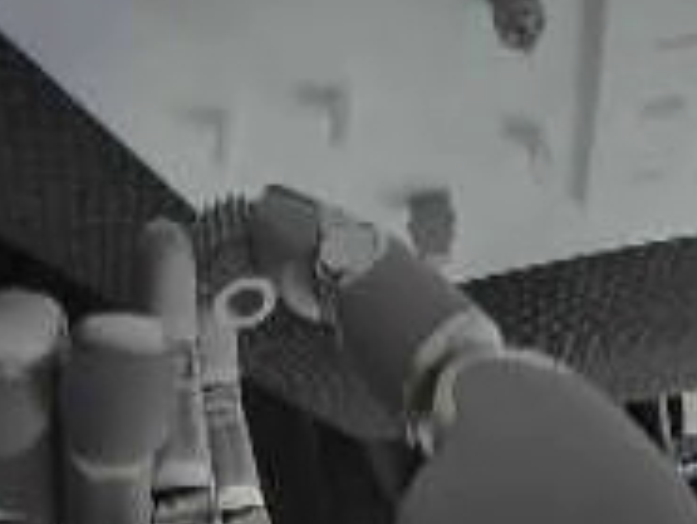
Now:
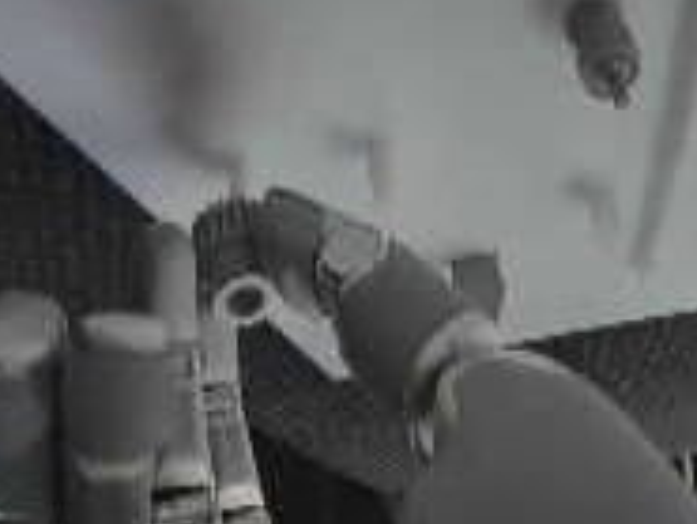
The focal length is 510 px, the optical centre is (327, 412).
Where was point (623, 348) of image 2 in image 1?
[578, 283]
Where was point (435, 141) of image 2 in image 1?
[384, 92]
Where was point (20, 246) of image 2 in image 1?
[27, 202]
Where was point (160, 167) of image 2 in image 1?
[154, 124]
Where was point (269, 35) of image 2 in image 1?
[242, 11]
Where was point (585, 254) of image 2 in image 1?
[529, 190]
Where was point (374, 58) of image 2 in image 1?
[329, 25]
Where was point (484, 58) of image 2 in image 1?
[419, 21]
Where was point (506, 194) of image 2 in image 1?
[450, 136]
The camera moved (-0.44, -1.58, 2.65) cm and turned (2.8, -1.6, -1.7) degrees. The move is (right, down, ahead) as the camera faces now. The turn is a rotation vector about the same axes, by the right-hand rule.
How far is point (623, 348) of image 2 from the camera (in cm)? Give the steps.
Match in image 1: (578, 283)
Lens distortion: too large to triangulate
Estimated depth ~ 26.7 cm
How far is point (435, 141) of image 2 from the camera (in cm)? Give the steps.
Match in image 1: (384, 92)
Lens distortion: too large to triangulate
Estimated depth ~ 13.3 cm
